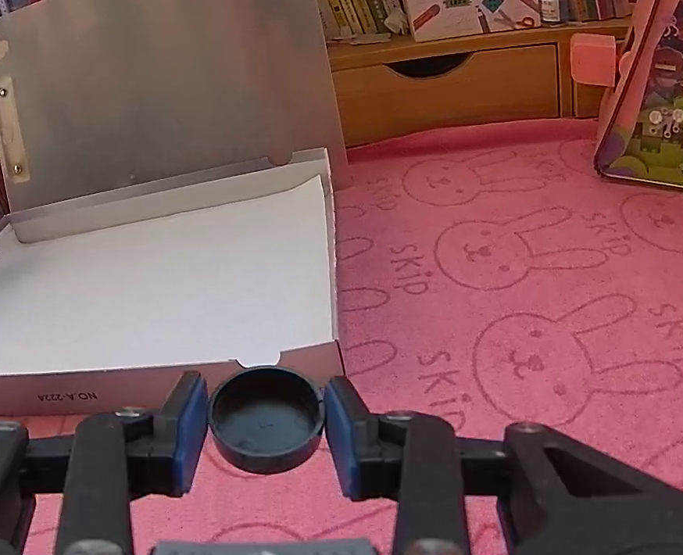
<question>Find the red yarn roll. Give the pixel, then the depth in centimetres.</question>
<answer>This photo doesn't show any red yarn roll.</answer>
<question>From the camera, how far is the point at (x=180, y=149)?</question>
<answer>That's 47.8 centimetres.</answer>
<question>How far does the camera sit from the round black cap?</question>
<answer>Maybe 14.5 centimetres.</answer>
